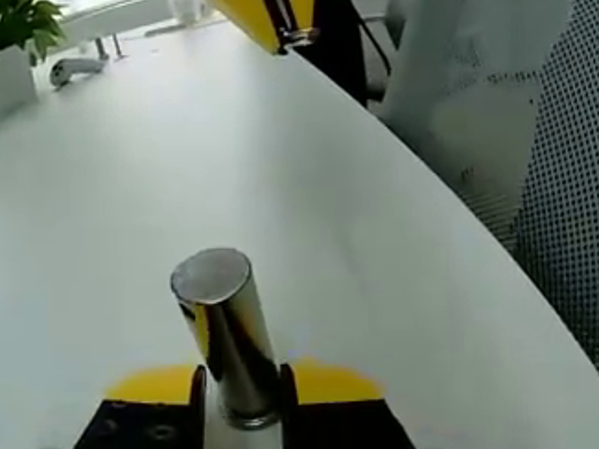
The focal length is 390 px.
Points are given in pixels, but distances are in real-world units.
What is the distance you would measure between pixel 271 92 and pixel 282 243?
0.248 metres

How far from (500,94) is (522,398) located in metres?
0.197

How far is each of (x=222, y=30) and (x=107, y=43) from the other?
0.406 m

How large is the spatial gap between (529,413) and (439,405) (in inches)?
1.37

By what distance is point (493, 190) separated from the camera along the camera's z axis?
237mm

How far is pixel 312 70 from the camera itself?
17.73 inches

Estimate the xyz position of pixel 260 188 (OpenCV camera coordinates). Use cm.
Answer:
(-2.4, -2.2, 24.2)

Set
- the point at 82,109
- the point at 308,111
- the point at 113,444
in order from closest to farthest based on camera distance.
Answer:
the point at 113,444, the point at 308,111, the point at 82,109

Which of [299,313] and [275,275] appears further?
[275,275]

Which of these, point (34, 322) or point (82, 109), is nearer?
point (34, 322)

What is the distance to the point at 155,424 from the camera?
0.072 metres

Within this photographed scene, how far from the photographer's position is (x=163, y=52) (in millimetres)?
768

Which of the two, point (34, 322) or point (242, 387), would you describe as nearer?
point (242, 387)

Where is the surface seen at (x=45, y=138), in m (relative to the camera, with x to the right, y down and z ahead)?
(-0.311, -0.104, 0.398)

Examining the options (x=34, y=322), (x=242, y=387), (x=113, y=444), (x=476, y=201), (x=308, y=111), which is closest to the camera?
(x=113, y=444)

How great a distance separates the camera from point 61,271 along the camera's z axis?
0.193m

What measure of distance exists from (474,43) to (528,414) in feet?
0.778

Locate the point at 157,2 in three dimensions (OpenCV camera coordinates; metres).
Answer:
(-0.785, -1.289, 1.879)

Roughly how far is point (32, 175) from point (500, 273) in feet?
1.270

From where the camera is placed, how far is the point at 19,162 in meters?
0.348

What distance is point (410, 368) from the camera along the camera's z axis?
0.132 metres

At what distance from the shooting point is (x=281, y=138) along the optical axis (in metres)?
0.297

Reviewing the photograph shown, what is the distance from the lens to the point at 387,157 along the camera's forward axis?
25.5cm
